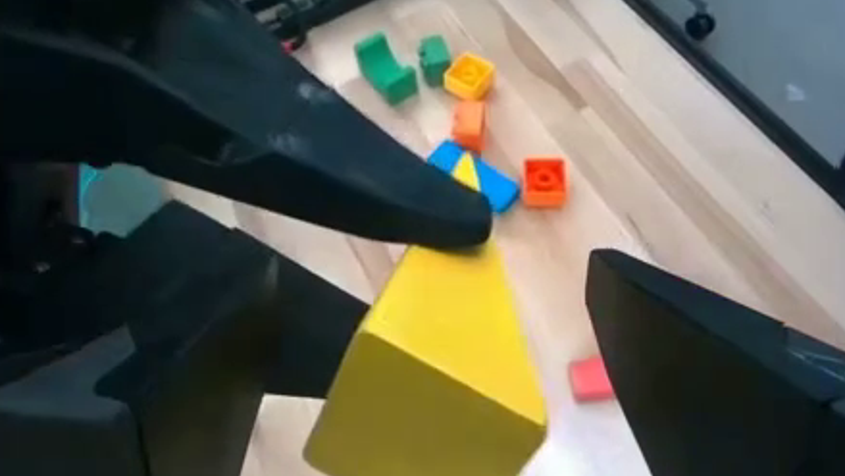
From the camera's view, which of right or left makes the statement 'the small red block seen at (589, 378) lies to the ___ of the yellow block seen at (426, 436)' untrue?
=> left
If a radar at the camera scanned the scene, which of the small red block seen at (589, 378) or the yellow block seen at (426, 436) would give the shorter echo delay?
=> the yellow block
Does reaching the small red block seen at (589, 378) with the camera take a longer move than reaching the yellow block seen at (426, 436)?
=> yes
